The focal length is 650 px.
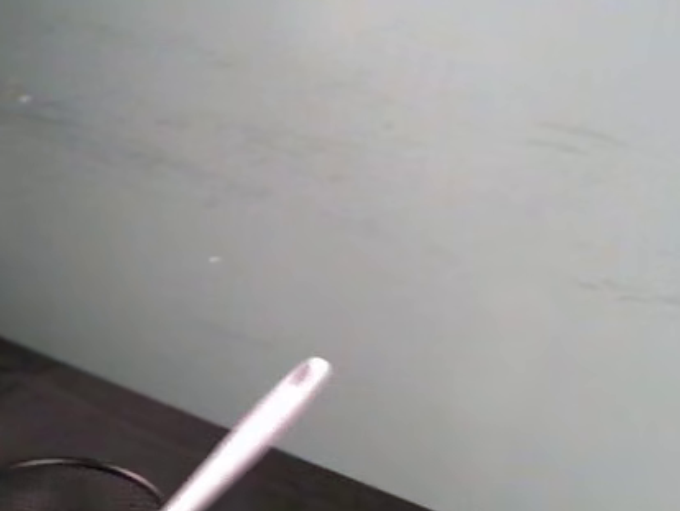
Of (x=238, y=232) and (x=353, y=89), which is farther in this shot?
(x=238, y=232)

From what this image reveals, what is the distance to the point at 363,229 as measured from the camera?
77.6 centimetres

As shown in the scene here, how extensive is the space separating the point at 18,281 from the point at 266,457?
0.633m

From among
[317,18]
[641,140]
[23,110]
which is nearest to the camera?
[641,140]

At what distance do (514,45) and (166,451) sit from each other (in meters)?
0.530

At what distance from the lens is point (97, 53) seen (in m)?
0.828

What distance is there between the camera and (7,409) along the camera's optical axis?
45.9 cm

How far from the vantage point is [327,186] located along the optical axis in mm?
778

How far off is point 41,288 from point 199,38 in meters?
0.435

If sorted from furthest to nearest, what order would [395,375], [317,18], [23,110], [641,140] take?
[23,110], [395,375], [317,18], [641,140]

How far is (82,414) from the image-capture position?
47.6cm

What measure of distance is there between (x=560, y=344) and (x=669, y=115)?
0.255m

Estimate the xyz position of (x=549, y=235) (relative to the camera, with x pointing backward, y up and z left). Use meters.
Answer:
(-0.725, 0.020, -0.223)

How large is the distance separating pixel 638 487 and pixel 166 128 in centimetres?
70.6

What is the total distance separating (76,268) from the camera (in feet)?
2.951

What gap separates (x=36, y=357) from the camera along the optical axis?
539 millimetres

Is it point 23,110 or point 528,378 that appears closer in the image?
point 528,378

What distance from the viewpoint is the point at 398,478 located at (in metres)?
0.827

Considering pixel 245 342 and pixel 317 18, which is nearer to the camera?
pixel 317 18

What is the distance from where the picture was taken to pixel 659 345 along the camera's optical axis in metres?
0.717

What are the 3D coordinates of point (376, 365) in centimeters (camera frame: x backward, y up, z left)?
(-80.4, -13.7, -4.5)

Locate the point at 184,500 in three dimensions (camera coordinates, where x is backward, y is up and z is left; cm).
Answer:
(-24.2, -9.6, 6.0)

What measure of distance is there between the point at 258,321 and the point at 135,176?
0.253 m
